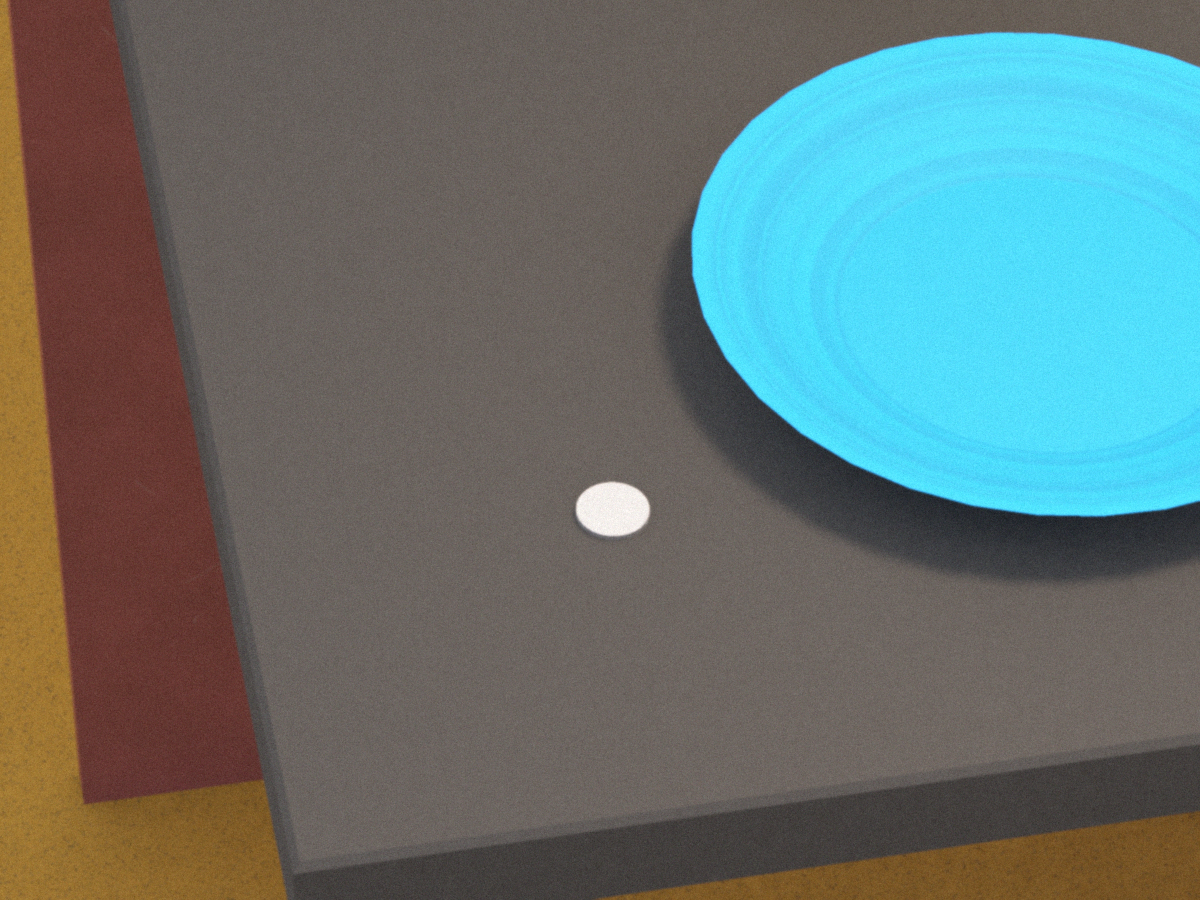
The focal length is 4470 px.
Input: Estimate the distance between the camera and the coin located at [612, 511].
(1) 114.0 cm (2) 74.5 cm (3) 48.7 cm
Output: (1) 114.0 cm
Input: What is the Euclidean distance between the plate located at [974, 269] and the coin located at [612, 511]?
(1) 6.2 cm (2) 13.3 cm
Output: (2) 13.3 cm
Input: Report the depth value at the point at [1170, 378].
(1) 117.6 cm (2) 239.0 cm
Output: (1) 117.6 cm
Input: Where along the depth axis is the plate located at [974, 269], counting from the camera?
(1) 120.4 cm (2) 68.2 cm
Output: (1) 120.4 cm
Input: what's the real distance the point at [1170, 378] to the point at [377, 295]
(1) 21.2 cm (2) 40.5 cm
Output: (1) 21.2 cm
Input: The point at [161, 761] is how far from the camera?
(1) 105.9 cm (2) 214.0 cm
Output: (2) 214.0 cm
